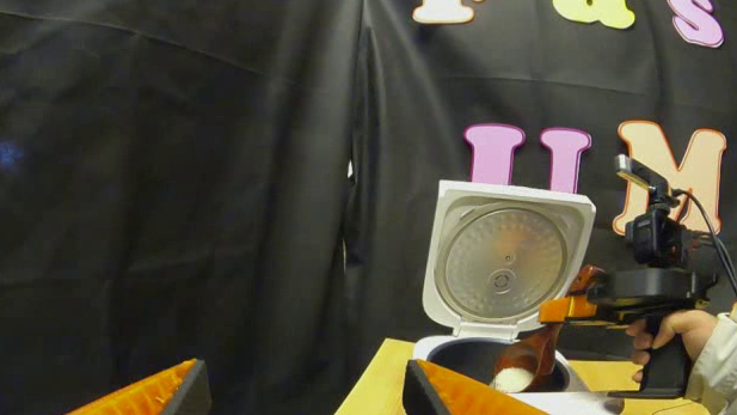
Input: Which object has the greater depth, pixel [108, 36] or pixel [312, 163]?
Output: Looks like pixel [312, 163].
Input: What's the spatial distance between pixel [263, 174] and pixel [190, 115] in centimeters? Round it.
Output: Somewhere around 22 centimeters.
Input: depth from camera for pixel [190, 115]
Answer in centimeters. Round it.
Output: Depth: 56 centimeters.
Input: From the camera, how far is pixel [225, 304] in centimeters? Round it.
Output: Approximately 68 centimeters.
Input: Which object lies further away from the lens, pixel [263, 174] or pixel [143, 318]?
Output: The farther one is pixel [263, 174].
